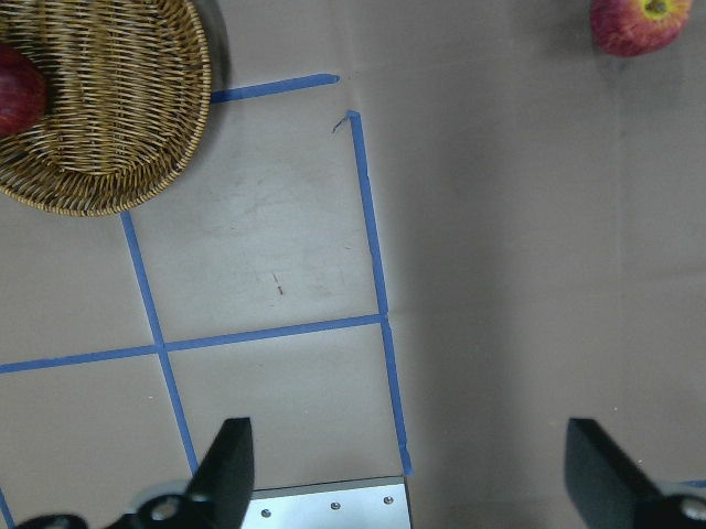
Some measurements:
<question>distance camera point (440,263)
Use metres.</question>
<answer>0.497 m</answer>
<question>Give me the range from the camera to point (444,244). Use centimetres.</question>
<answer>49.1 cm</answer>
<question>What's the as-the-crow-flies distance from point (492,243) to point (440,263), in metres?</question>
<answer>0.053 m</answer>
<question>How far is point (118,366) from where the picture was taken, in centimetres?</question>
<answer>53.3 cm</answer>
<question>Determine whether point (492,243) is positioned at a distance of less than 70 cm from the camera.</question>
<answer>Yes</answer>
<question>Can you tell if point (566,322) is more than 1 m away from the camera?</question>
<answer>No</answer>
